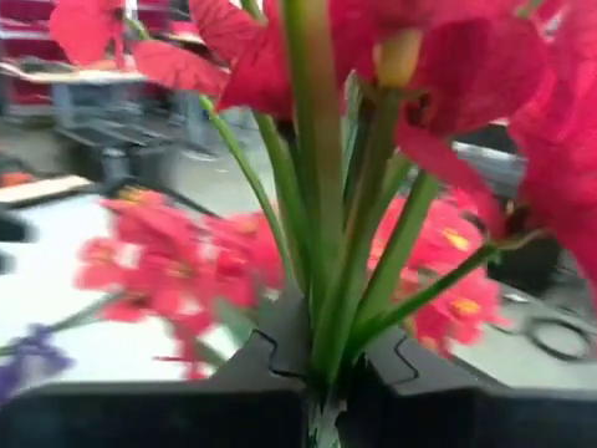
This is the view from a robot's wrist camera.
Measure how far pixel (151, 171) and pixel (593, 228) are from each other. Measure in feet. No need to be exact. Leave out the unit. 8
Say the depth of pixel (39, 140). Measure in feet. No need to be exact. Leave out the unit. 11
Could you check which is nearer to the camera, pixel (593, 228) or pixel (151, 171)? pixel (593, 228)
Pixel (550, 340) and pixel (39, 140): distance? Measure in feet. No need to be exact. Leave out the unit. 12
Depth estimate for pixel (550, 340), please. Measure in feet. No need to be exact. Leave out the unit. 6
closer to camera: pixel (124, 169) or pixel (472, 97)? pixel (472, 97)
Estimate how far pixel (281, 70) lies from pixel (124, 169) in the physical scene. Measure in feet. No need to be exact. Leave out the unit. 8
